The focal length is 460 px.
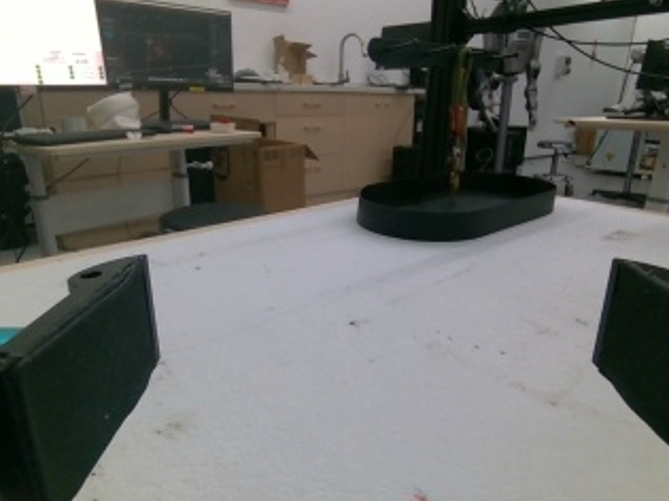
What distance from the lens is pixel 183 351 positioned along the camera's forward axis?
249 millimetres

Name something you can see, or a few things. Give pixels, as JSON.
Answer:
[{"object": "tray", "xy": [457, 206]}]

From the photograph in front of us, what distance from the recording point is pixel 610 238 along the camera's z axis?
498 mm

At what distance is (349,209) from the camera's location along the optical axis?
606mm

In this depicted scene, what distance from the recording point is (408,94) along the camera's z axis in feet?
11.354

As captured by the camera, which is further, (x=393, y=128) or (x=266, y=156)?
(x=393, y=128)

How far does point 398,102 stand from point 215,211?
2.393 meters

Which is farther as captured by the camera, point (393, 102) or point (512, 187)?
point (393, 102)

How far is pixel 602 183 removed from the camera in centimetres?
374.3

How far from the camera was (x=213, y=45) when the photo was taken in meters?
1.868

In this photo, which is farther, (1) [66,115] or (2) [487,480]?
(1) [66,115]

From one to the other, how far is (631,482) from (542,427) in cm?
3.6

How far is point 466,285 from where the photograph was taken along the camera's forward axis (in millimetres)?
357

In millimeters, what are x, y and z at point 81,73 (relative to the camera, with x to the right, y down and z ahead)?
(-865, -607, 1546)

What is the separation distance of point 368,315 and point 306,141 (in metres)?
2.694

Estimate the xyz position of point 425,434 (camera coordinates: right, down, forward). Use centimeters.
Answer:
(3.8, 7.6, 19.1)

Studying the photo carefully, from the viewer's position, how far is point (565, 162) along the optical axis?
4.157 meters

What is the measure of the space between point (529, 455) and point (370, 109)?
3217mm
